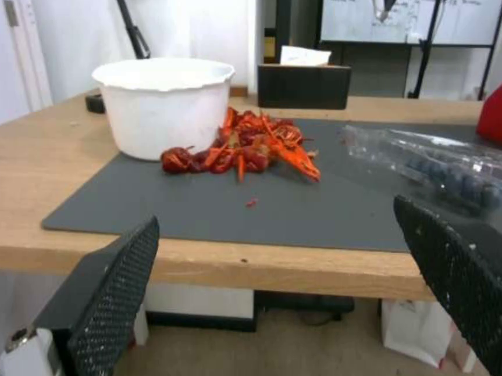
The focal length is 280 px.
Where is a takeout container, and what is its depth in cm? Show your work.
Pixel: (164, 102)
Opposite edges: (107, 112), (227, 104)
Size in pixels = √((227 - 107)² + (112 - 104)²) = 120 px
Actual size ≈ 18.8 cm
Depth = focal length × actual size / size in pixels = 280 × 18.8 / 120 = 43.9 cm
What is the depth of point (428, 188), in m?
0.38
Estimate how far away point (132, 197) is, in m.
0.36
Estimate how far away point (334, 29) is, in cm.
233.8
